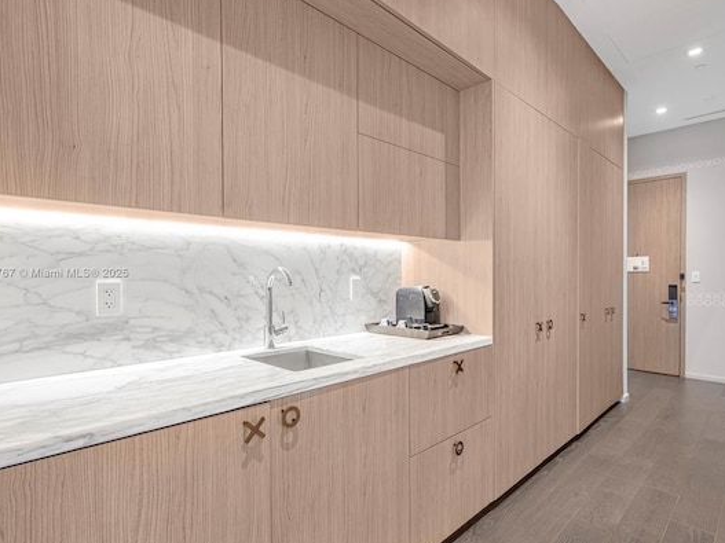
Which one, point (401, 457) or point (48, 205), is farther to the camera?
point (401, 457)

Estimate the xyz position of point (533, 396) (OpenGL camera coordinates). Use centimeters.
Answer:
(103, -76, -245)

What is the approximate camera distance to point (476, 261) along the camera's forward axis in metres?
2.20

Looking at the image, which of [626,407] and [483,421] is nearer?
[483,421]

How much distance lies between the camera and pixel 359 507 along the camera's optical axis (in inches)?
58.7

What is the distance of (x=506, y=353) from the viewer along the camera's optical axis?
222cm

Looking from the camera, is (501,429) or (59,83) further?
(501,429)

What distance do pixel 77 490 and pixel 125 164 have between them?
0.83 metres

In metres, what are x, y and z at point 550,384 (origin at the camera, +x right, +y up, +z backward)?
(1.23, -0.74, -2.64)

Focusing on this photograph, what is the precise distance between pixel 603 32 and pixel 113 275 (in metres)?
3.49

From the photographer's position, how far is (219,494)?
114 centimetres

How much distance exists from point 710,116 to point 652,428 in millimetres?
3599

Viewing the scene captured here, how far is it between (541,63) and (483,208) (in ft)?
3.77

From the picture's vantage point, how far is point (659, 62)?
336cm

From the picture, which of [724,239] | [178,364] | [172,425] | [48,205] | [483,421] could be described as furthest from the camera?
[724,239]

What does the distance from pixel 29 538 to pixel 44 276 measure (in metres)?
0.77

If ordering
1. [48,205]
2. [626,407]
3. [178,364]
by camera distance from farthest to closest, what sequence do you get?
1. [626,407]
2. [178,364]
3. [48,205]

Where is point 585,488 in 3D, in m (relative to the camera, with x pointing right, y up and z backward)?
(1.28, -1.25, -2.31)

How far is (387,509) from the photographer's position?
5.20ft

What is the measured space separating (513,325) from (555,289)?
2.01 ft

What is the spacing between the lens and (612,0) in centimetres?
263

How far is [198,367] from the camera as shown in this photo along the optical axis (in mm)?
1501

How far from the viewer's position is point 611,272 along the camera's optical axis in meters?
3.53
